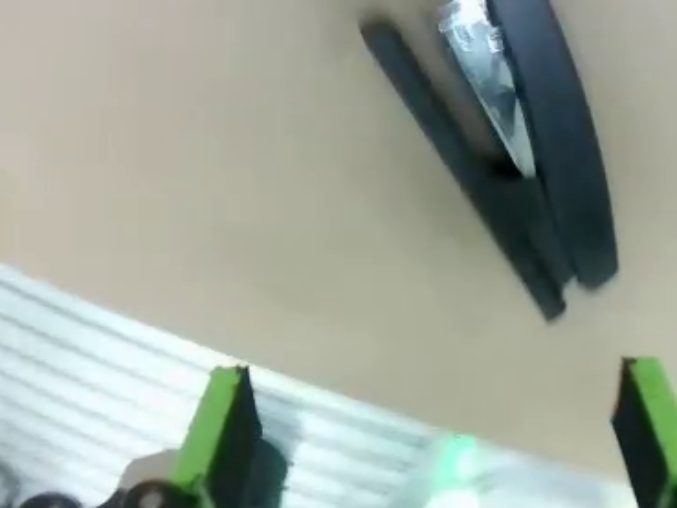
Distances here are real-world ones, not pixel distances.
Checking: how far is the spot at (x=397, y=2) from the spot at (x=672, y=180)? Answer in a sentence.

Measured in 3D, the distance from the spot at (x=397, y=2) to the spot at (x=672, y=180) is 4.9 inches.

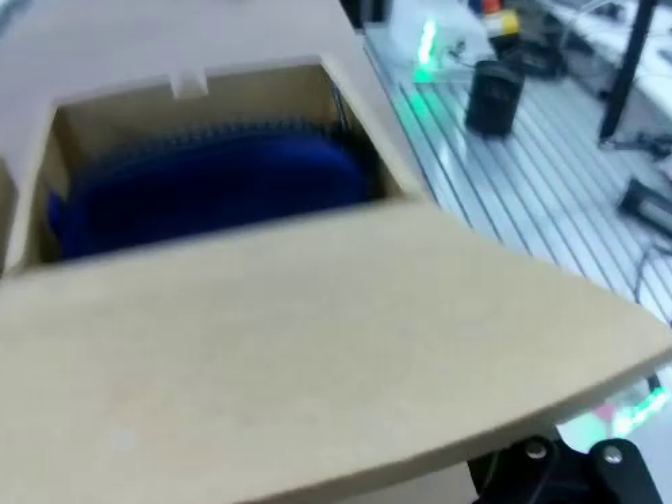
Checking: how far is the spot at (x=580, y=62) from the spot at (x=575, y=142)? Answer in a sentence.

Measured in 3D, the distance from the spot at (x=580, y=62) to the spot at (x=575, y=142) is 9.9 inches.

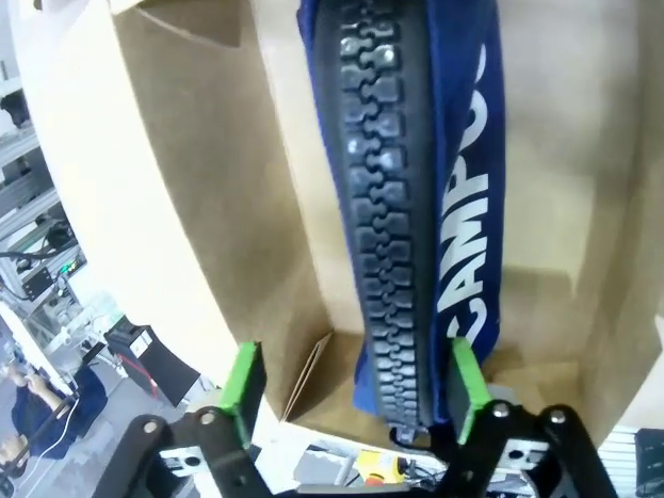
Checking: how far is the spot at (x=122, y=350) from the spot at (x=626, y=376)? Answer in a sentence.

Measured in 3D, the distance from the spot at (x=122, y=350) to the spot at (x=626, y=376) is 73.8 inches.

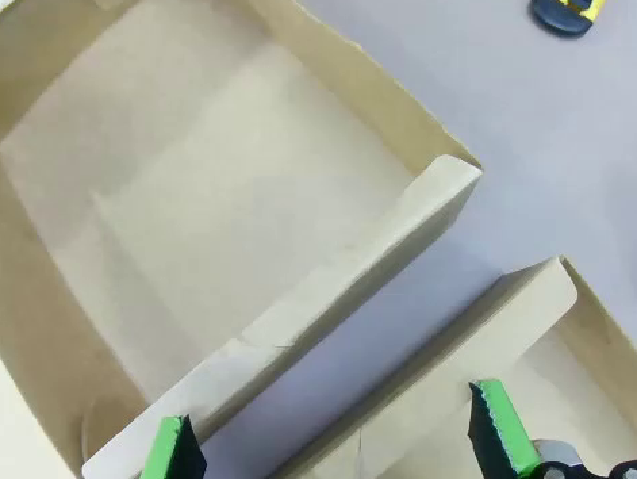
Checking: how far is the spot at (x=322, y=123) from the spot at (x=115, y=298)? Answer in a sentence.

Measured in 3D, the distance from the spot at (x=322, y=123) to the spot at (x=115, y=298) is 5.8 inches.

